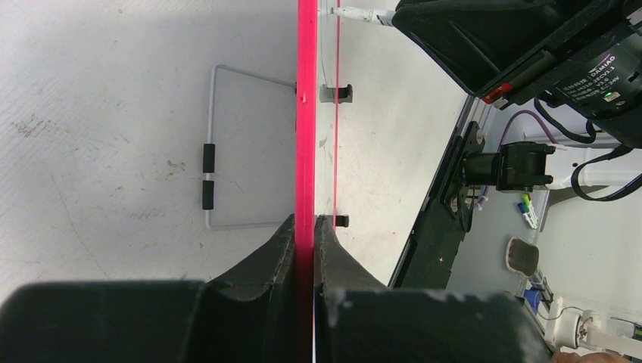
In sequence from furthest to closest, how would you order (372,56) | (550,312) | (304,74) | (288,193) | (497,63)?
(550,312) > (372,56) > (288,193) > (497,63) > (304,74)

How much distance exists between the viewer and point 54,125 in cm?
22.6

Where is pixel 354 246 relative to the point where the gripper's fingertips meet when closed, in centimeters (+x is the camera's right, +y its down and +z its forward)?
(5.3, 6.5, 29.0)

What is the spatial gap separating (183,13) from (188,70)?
1.88 inches

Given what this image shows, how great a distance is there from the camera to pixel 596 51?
0.179 meters

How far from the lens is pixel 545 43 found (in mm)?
189

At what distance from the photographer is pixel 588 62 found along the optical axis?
0.629ft

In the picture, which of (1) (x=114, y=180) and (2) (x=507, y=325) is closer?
(2) (x=507, y=325)

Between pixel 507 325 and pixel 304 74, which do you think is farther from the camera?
pixel 304 74

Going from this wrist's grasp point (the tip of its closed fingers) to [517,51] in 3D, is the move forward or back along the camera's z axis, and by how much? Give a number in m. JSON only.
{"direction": "forward", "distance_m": 0.057}

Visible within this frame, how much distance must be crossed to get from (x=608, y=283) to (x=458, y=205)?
6.656ft

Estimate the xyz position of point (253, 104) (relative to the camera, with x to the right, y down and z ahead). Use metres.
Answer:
(-0.066, -0.081, 0.329)

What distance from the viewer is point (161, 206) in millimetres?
276

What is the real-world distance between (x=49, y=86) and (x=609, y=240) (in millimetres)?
2743

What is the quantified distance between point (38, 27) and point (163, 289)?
279 millimetres

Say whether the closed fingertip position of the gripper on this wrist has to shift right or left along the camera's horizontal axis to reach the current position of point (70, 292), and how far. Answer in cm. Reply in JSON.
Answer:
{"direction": "left", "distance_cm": 2.1}

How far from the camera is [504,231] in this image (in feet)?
2.642

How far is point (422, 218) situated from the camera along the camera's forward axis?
21.78 inches

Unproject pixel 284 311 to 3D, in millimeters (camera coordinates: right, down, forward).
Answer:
(-9, 31, 80)

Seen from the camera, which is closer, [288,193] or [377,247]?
[288,193]

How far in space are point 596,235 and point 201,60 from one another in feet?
8.719

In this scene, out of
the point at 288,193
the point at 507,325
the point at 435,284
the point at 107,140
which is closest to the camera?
the point at 507,325

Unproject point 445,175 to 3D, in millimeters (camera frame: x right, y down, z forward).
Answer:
(229, -18, 592)

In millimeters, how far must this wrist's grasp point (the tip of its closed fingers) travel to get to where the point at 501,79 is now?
166

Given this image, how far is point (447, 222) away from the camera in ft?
1.972

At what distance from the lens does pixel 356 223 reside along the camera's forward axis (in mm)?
440

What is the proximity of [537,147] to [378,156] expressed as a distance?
10.45 inches
